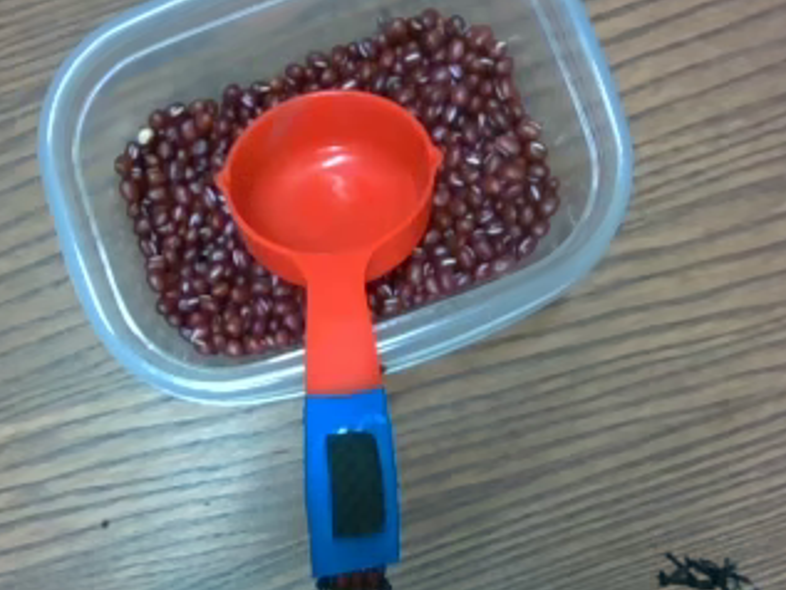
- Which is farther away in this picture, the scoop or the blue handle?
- the scoop
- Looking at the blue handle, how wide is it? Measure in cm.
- roughly 2.3 centimetres
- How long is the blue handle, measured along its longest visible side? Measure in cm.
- roughly 4.4 centimetres
